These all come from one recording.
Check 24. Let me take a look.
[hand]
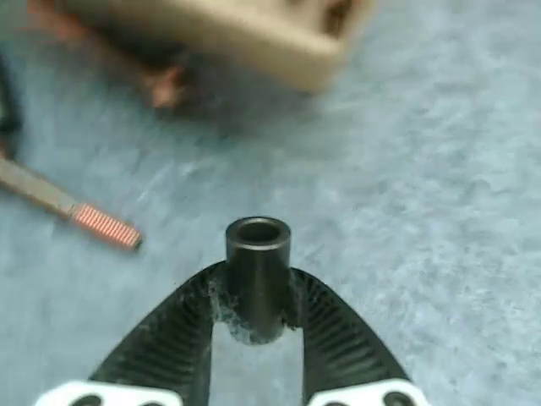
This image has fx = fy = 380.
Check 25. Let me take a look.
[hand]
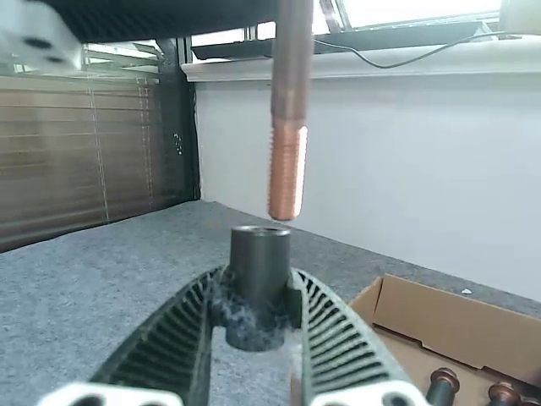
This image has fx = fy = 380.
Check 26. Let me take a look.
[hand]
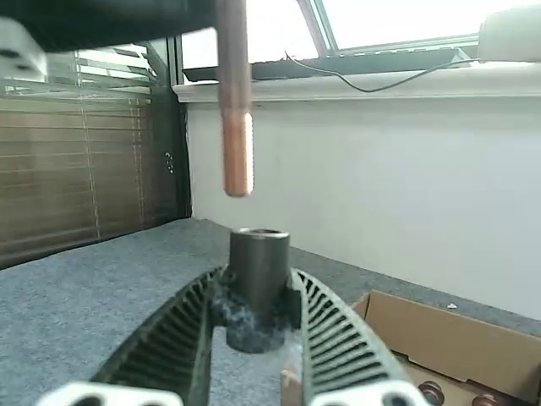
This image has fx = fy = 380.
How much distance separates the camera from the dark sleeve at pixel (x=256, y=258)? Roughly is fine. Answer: Estimated at 10 centimeters.
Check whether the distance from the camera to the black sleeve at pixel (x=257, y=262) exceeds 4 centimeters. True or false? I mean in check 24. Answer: True.
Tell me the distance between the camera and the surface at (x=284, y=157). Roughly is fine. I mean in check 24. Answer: 16 centimeters or so.
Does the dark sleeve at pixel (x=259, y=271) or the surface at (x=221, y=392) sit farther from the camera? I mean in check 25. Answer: My answer is the surface at (x=221, y=392).
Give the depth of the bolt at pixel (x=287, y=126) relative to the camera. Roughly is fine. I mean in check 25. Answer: 10 centimeters, roughly.
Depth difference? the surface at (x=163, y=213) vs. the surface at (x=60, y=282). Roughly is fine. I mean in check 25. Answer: Around 26 centimeters, I think.
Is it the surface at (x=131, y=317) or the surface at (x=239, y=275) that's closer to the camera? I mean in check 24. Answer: The surface at (x=239, y=275), I think.
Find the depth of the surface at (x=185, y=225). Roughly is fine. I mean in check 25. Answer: 67 centimeters, roughly.
